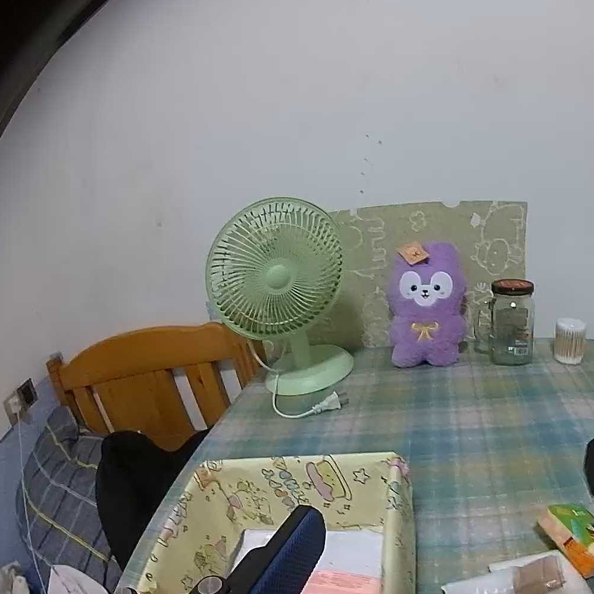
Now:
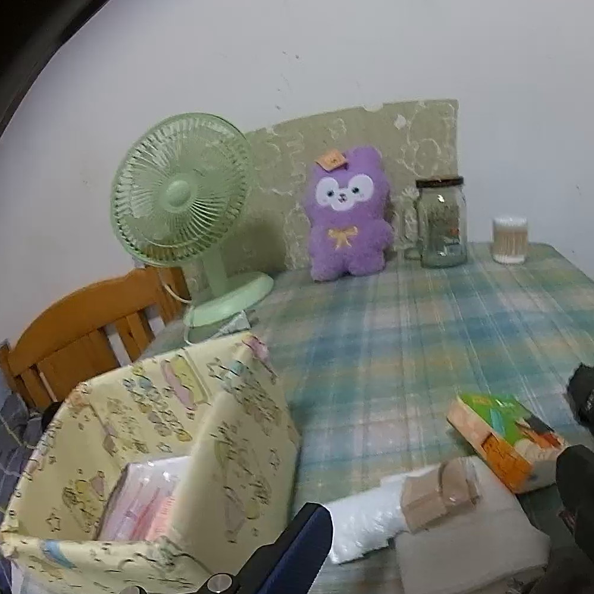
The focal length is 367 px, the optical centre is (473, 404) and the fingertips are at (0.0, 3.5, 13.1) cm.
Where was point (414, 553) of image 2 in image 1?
out of view
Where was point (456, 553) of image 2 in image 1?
out of view
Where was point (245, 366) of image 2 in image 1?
[399, 484]
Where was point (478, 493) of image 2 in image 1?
[564, 579]
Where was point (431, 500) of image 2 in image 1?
[537, 584]
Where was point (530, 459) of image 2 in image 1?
out of view
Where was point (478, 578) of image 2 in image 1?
out of view
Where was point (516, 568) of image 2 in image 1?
out of view
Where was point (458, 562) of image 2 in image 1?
out of view
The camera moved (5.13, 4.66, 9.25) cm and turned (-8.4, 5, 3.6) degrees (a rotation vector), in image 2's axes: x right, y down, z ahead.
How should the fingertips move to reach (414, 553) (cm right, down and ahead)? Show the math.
In image 1: out of view, so can't triangulate
Depth: about 17.3 cm
Right of the camera: about -3.0 cm
Down from the camera: about 7.6 cm
From the fingertips = (right, down, depth) - fingertips = (-3.0, 7.6, 17.3) - (0.0, 3.5, 13.1) = (-3.0, 4.1, 4.2) cm
If I closed now, would that point be between the fingertips? no
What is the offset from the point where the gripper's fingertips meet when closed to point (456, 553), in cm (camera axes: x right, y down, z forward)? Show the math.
In image 1: out of view, so can't triangulate
Depth: about 16.9 cm
Right of the camera: about -0.9 cm
Down from the camera: about 7.3 cm
From the fingertips = (right, down, depth) - fingertips = (-0.9, 7.3, 16.9) - (0.0, 3.5, 13.1) = (-0.9, 3.8, 3.8) cm
If I closed now, would that point be between the fingertips? no
